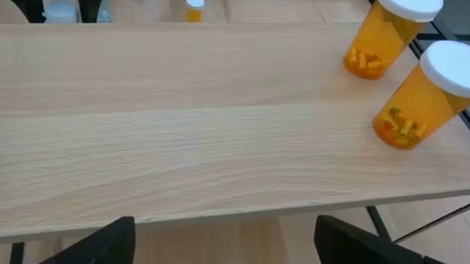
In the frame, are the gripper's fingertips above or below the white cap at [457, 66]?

below

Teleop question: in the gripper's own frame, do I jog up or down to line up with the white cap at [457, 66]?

up

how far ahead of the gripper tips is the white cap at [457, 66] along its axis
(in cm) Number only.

10.5

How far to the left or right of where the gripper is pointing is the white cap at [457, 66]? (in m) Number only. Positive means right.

0.148

